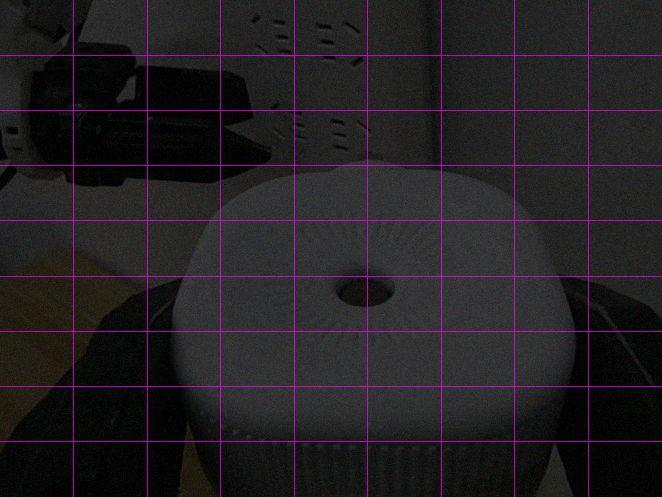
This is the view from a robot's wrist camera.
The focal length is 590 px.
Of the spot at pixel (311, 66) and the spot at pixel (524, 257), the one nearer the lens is the spot at pixel (524, 257).
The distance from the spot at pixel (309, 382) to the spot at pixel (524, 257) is 3.7 cm.
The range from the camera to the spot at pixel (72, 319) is 60.5 cm.
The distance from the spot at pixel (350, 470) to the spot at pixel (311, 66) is 20.8 cm.
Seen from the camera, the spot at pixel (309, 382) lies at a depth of 7.0 cm.
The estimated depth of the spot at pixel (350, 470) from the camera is 6.9 cm.
